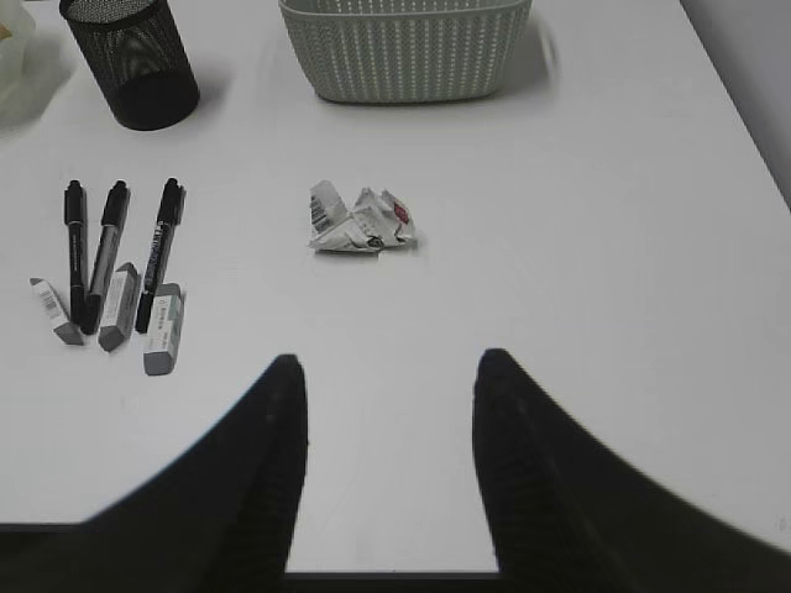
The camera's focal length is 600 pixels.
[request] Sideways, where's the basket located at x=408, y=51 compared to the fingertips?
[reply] Right by 2 centimetres
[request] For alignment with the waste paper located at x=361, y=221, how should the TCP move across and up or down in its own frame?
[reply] Left by 2 centimetres and down by 6 centimetres
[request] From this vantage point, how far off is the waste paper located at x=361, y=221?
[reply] 41 centimetres
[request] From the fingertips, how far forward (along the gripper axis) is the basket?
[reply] 39 centimetres
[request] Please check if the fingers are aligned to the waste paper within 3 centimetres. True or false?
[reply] False
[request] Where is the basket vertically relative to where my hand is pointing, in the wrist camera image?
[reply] Up by 4 centimetres
